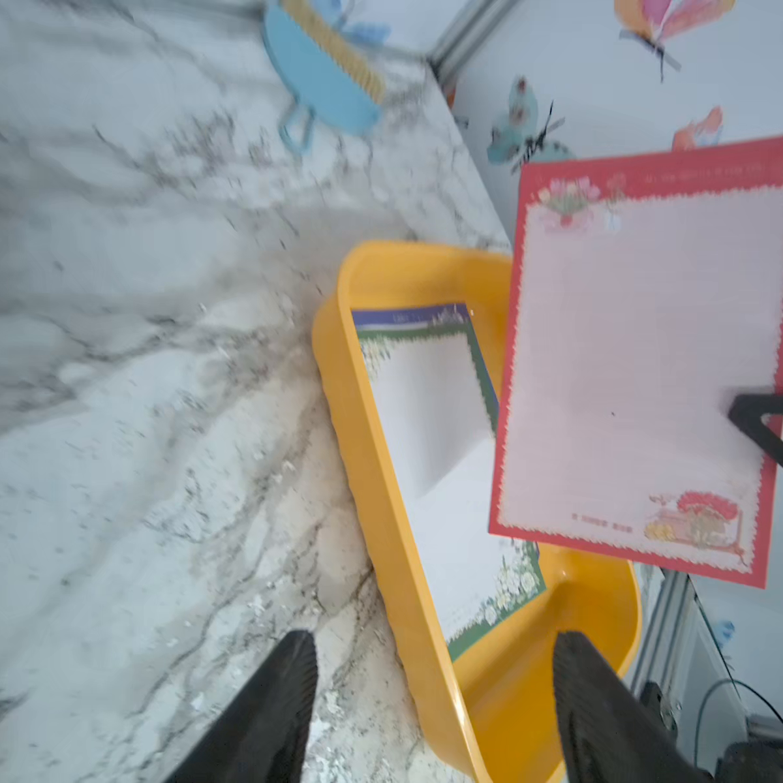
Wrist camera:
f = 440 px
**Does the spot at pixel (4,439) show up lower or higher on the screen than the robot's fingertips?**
higher

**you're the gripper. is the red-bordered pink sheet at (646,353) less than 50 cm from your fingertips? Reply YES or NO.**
YES

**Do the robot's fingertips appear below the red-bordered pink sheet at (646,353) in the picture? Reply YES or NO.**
YES

